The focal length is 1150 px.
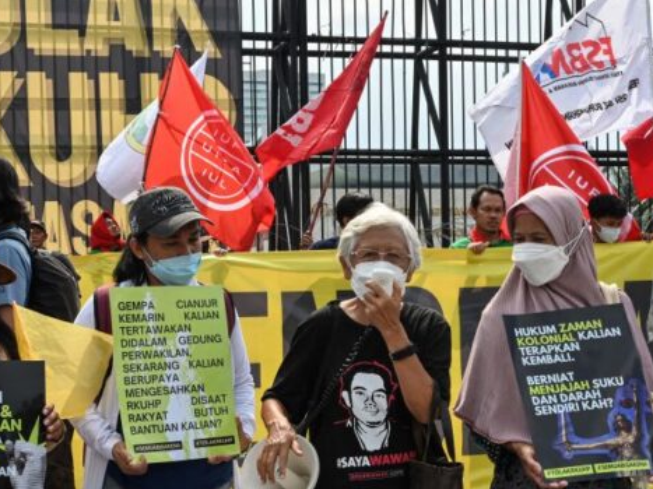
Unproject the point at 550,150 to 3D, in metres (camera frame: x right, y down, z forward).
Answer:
(1.40, -0.59, 7.16)

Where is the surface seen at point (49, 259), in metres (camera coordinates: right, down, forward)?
(-1.03, 0.05, 4.37)

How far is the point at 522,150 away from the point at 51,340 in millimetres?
4602

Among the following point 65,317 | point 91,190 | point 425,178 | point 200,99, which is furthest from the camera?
point 425,178

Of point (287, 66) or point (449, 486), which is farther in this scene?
point (287, 66)

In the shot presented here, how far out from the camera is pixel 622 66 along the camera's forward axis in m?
8.54

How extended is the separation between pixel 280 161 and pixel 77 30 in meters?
4.43

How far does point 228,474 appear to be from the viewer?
343 centimetres

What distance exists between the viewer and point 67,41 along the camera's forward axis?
1324 cm

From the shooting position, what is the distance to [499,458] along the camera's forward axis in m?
3.26

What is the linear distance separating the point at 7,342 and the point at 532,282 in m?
1.45

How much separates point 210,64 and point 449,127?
2916 mm

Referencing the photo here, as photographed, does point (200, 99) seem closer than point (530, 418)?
No

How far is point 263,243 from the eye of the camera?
11.4 metres

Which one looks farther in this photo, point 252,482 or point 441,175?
point 441,175

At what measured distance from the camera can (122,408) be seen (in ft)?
10.3

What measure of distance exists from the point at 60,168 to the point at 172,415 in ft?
33.5

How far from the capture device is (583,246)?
3258mm

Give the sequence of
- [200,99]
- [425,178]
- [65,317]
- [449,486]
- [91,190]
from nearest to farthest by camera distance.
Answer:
[449,486], [65,317], [200,99], [91,190], [425,178]

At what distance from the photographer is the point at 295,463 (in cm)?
312

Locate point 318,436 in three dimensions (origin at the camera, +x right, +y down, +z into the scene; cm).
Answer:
(-2, 53, 321)

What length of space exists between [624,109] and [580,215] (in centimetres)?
562

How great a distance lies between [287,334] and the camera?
6.66 metres
